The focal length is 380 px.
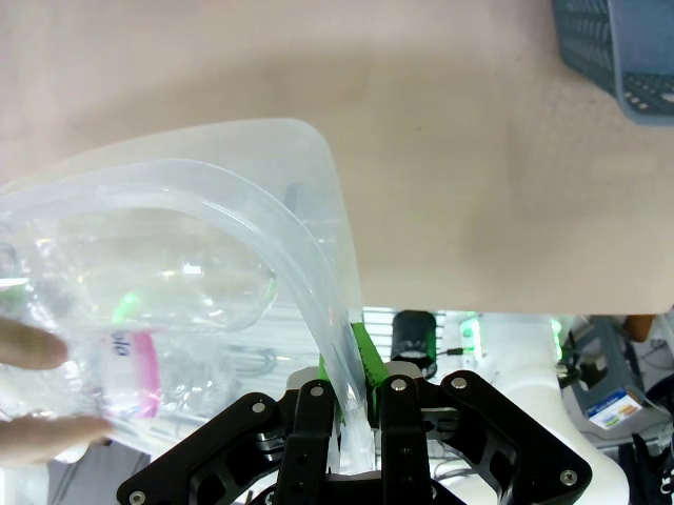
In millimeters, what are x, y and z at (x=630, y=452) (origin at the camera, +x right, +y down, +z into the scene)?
(1939, 1275, 1767)

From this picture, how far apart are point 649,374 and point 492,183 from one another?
2251 mm

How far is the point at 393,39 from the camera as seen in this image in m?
0.278

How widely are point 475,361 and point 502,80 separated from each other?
0.437 metres

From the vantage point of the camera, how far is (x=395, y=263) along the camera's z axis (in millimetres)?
415

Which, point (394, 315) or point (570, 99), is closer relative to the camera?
point (570, 99)

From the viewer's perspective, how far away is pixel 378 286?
43.9 centimetres

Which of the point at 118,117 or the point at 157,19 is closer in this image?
the point at 157,19

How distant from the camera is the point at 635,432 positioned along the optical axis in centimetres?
186.2

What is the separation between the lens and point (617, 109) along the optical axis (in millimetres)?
267

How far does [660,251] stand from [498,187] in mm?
238

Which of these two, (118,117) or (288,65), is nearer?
(288,65)

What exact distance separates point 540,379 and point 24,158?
2.622ft

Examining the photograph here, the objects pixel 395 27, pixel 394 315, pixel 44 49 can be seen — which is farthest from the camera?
pixel 394 315

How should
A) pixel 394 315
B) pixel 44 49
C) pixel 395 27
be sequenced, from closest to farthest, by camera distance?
pixel 395 27, pixel 44 49, pixel 394 315

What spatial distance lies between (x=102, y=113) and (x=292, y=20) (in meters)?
0.241

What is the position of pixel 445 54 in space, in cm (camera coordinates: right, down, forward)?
(9.0, -17.1, 27.8)

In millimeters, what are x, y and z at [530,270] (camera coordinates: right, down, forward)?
(214, 12, 390)

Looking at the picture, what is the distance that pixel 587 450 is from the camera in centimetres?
37.7

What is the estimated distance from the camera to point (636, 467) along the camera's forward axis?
163.1 cm

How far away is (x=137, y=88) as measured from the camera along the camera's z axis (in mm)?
334

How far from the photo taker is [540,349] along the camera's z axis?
506mm

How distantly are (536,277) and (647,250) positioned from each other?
0.487 ft
